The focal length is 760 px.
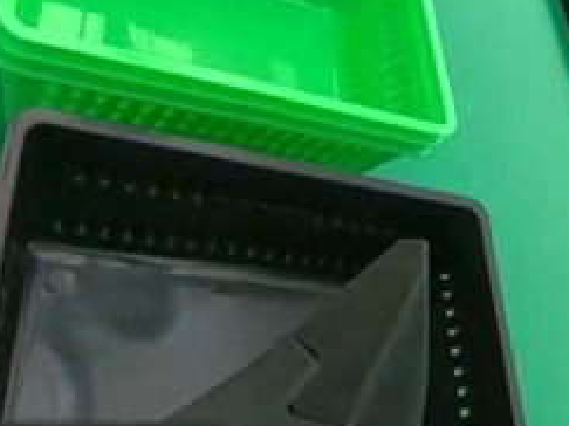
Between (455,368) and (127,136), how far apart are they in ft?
0.428

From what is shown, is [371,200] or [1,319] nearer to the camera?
[1,319]

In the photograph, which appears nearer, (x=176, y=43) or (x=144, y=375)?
(x=144, y=375)

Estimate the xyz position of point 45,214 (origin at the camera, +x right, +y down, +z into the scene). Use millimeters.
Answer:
(-68, -1, 242)

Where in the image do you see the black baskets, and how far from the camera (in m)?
(190, 345), 0.264 m

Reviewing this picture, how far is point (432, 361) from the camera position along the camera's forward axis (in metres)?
0.267

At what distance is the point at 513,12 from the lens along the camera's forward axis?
1.464ft

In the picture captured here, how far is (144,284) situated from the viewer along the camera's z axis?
0.265 meters

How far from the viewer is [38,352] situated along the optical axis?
24.5 centimetres

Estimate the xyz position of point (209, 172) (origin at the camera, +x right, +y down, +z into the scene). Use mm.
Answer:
(-21, -12, 232)

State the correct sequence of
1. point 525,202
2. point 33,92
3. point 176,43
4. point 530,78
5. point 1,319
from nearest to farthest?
point 1,319 → point 33,92 → point 176,43 → point 525,202 → point 530,78

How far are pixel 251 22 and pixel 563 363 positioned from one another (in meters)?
0.208

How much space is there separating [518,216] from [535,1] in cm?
17.6

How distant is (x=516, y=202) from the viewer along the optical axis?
371 millimetres

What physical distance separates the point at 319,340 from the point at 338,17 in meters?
0.298

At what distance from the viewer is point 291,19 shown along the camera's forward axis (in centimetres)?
34.5

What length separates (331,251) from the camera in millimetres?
273

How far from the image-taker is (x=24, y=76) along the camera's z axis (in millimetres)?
231
